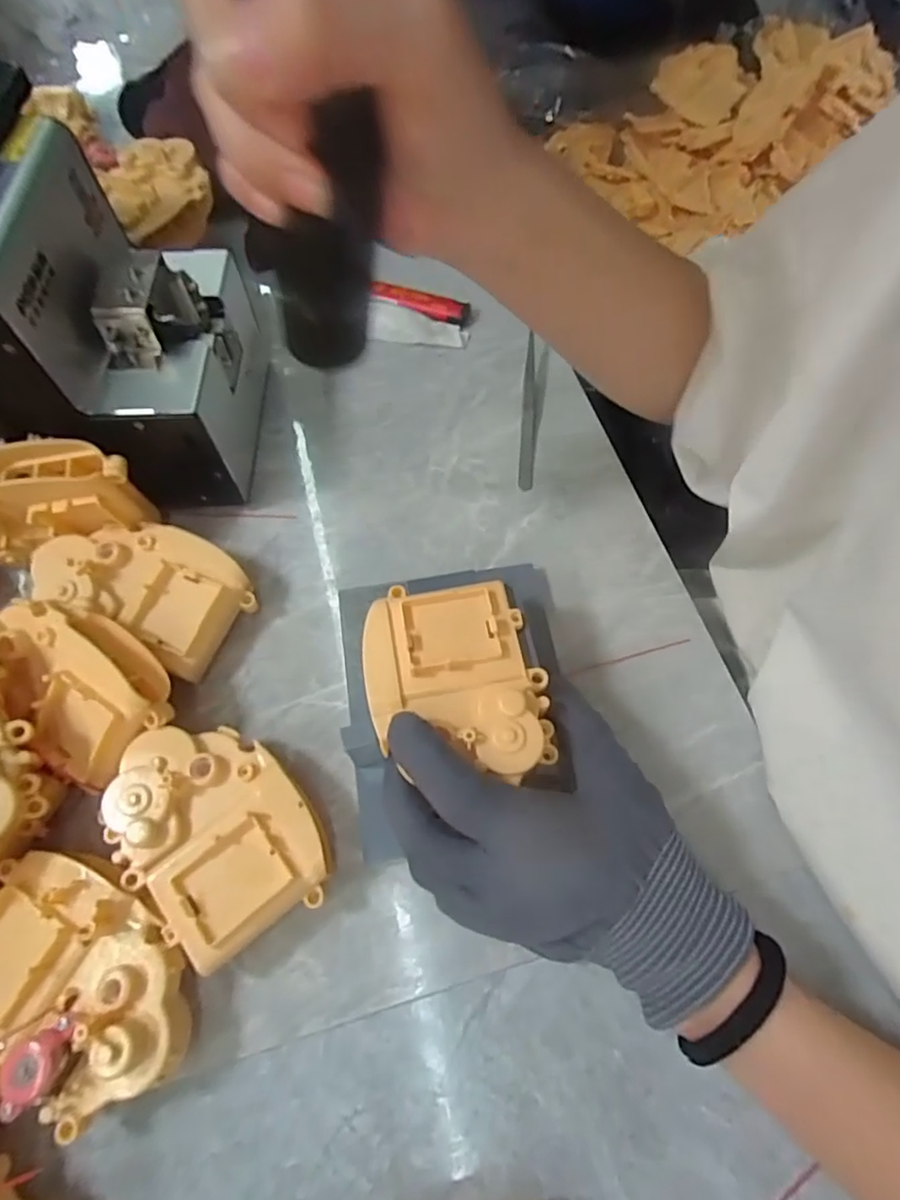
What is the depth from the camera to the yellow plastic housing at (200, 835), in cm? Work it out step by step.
Opposite edges: (144, 732), (267, 930)
Real size parallel to the image plane ≈ 10.3 cm
Apparent size = √((267 − 144)² + (930 − 732)²) = 233 px
Focal length ≈ 590 px
Depth = focal length × real size ÷ apparent size = 590 × 10.3 ÷ 233 = 26.1 cm
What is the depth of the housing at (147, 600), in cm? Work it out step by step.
Opposite edges: (36, 549), (219, 650)
Real size parallel to the image plane ≈ 11.1 cm
Apparent size = √((219 − 36)² + (650 − 549)²) = 209 px
Depth = focal length × real size ÷ apparent size = 590 × 11.1 ÷ 209 = 31.3 cm
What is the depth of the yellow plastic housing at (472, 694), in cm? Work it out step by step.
Opposite edges: (499, 581), (500, 777)
Real size parallel to the image plane ≈ 8.3 cm
Apparent size = √((500 − 499)² + (777 − 581)²) = 196 px
Depth = focal length × real size ÷ apparent size = 590 × 8.3 ÷ 196 = 25.0 cm
